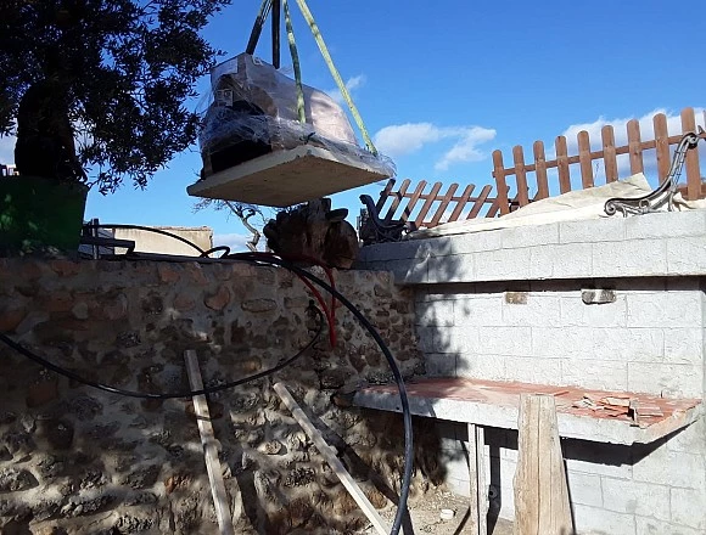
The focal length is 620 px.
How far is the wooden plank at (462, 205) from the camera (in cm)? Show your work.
Edges: (472, 184), (450, 221)
Physical size ≈ 41.1 cm
Size in pixels = √((472 − 450)² + (221 − 184)²) = 43 px
Distance from the camera = focal length × physical size / size in pixels = 620 × 41.1 / 43 = 592.6 cm
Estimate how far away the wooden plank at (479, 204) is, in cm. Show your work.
Edges: (491, 185), (469, 218)
Physical size ≈ 37.2 cm
Size in pixels = √((491 − 469)² + (218 − 185)²) = 40 px
Distance from the camera = focal length × physical size / size in pixels = 620 × 37.2 / 40 = 576.6 cm
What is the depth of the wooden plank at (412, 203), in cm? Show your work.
Edges: (422, 180), (403, 221)
Physical size ≈ 40.5 cm
Size in pixels = √((422 − 403)² + (221 − 180)²) = 45 px
Distance from the camera = focal length × physical size / size in pixels = 620 × 40.5 / 45 = 558.0 cm
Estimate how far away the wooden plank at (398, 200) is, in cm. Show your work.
Edges: (407, 179), (404, 222)
Physical size ≈ 38.1 cm
Size in pixels = √((407 − 404)² + (222 − 179)²) = 43 px
Distance from the camera = focal length × physical size / size in pixels = 620 × 38.1 / 43 = 549.3 cm
